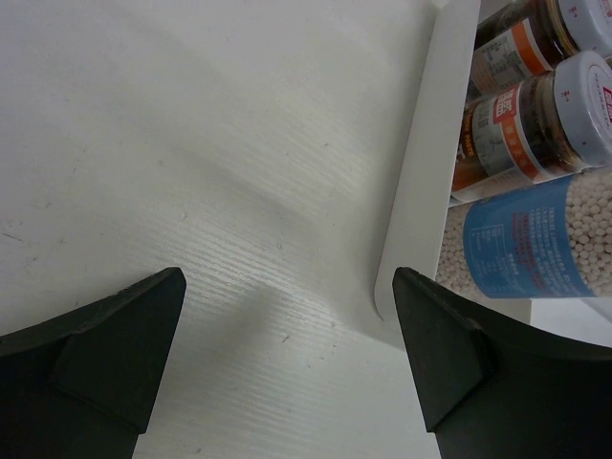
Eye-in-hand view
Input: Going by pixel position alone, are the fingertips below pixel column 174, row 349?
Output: No
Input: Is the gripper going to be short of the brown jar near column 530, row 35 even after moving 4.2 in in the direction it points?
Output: Yes
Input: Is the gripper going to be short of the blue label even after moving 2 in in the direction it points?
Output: No
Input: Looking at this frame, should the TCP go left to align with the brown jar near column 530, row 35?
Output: No
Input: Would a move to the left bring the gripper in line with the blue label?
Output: No
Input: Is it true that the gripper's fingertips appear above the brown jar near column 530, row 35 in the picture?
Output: No
